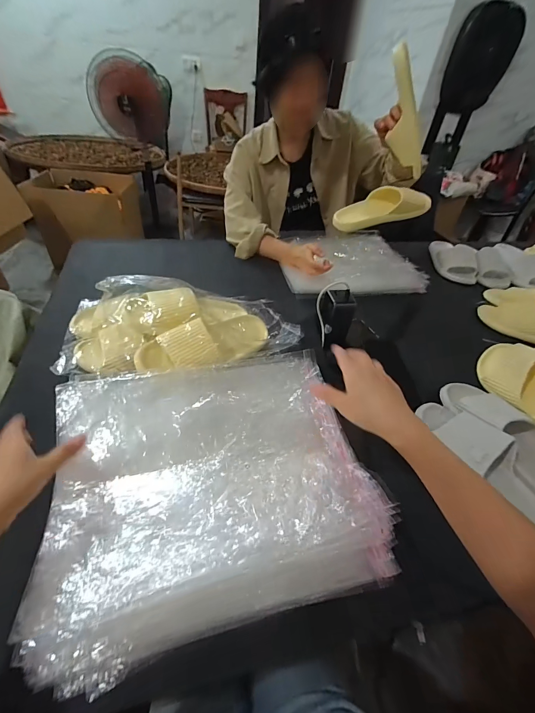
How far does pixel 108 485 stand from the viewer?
1.295 ft

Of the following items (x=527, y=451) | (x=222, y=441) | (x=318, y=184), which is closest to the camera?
(x=222, y=441)

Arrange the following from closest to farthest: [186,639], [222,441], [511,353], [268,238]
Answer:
[186,639] < [222,441] < [511,353] < [268,238]

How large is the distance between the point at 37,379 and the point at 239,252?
0.622m

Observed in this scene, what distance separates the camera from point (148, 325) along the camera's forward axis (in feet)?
1.833

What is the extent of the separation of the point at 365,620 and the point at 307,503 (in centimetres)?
94.9

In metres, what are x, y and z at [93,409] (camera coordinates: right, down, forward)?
(-0.244, 0.075, 0.439)

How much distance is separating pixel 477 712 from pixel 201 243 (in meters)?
1.584

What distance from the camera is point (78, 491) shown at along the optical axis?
38.1 cm

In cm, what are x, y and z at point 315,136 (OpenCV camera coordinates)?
(15.9, -73.4, 104.5)

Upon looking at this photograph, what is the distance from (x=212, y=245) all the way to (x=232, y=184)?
0.228 metres

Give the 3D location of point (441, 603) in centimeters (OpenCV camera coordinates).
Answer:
(55.5, 78.9, 99.9)

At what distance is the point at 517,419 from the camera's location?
1.682 feet

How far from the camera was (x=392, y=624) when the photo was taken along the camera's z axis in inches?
39.57

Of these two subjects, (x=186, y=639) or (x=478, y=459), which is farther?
(x=478, y=459)

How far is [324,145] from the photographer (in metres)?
1.055

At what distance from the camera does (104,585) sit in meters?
0.300

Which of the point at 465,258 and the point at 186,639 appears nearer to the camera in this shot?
the point at 186,639

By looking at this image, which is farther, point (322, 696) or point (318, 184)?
point (318, 184)

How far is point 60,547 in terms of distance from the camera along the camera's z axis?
0.324 m

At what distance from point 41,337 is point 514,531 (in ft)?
2.611

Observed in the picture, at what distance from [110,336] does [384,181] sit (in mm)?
1030

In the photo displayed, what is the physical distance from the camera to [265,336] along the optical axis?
66.3 centimetres
